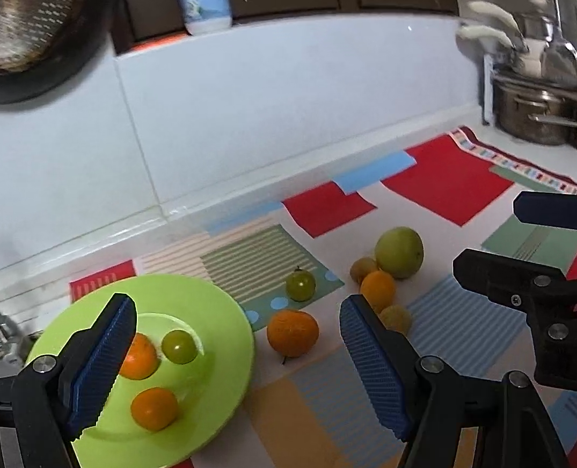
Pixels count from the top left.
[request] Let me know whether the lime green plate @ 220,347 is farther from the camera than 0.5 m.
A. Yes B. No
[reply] B.
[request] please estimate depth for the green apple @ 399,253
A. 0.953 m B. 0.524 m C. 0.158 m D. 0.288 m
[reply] D.
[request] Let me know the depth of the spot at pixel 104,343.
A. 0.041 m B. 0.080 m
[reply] B.
